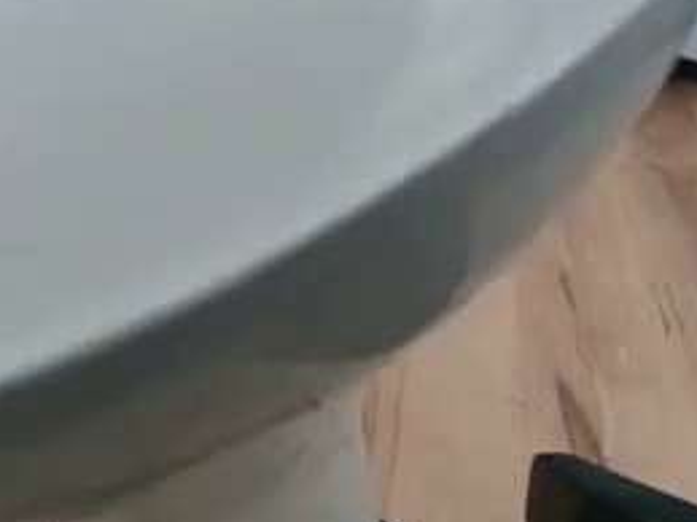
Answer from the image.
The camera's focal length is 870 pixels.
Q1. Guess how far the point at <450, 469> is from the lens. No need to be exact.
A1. 243 mm, roughly.

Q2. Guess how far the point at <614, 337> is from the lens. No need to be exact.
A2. 299 mm, roughly.

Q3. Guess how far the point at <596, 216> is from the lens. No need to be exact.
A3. 356 mm, roughly.

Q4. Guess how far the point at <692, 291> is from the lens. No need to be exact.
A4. 323 mm, roughly.

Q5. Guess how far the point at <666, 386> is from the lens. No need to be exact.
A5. 283 mm, roughly.

